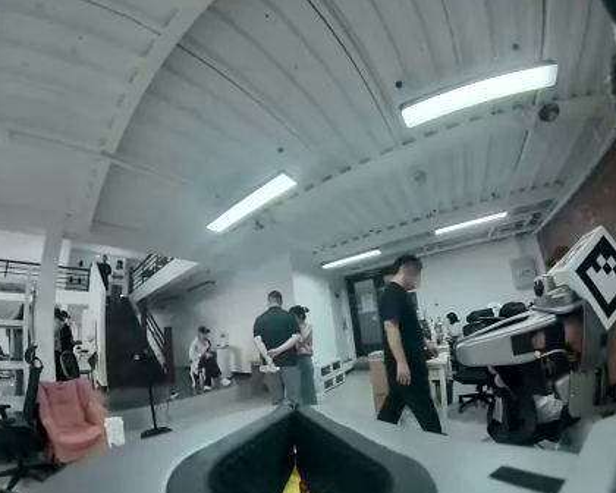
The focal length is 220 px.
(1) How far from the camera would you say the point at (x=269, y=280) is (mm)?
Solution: About 4478 mm
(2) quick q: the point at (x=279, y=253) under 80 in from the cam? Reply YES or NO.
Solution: NO
